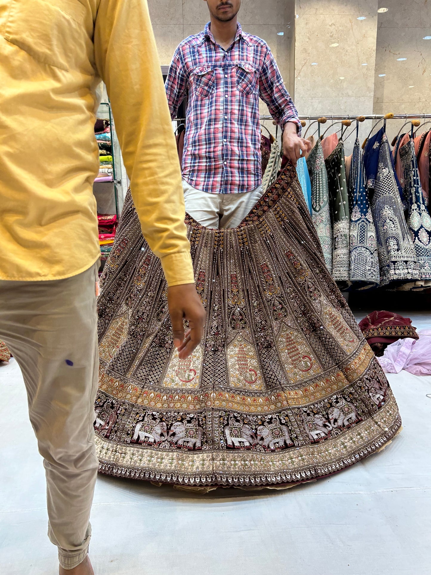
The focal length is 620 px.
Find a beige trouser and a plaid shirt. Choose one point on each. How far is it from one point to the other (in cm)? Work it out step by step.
Beige trouser: pixel (219, 206), depth ≈ 265.8 cm
Plaid shirt: pixel (226, 109), depth ≈ 267.2 cm
Offset across the image ≈ 42.3 cm
Depth offset = 267.2 - 265.8 = 1.4 cm
Distance = √(offset across the image² + depth offset²) = √(42.3² + 1.4²) = 42.3 cm
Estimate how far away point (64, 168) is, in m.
1.403
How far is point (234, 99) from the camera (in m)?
2.674
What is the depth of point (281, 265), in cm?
248.9
